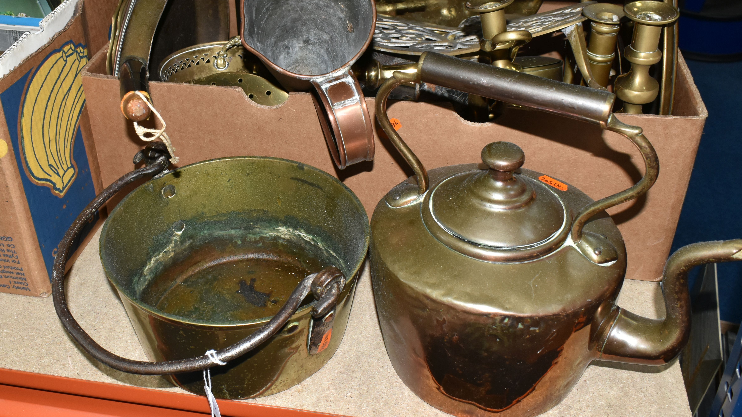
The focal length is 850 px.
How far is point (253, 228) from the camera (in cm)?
85.1
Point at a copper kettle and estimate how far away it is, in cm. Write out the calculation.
Location: (512, 262)
Edges: (455, 58), (552, 406)
Span in the image = √((552 − 455)² + (406 − 58)²) = 361 px
Physical span ≈ 27.4 cm
Depth = focal length × physical span / span in the image = 850 × 27.4 / 361 = 64.5 cm
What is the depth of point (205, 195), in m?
0.822
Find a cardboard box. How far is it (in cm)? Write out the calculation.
Location: (428, 138)
Edges: (88, 109), (688, 175)
Span in the image = √((688 − 88)² + (175 − 109)²) = 604 px
Physical span ≈ 54.8 cm
Depth = focal length × physical span / span in the image = 850 × 54.8 / 604 = 77.1 cm
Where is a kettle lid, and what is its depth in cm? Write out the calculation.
Location: (496, 210)
Edges: (426, 201), (570, 220)
Span in the image = √((570 − 426)² + (220 − 201)²) = 145 px
Physical span ≈ 11.1 cm
Depth = focal length × physical span / span in the image = 850 × 11.1 / 145 = 65.1 cm
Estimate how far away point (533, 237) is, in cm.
64.2
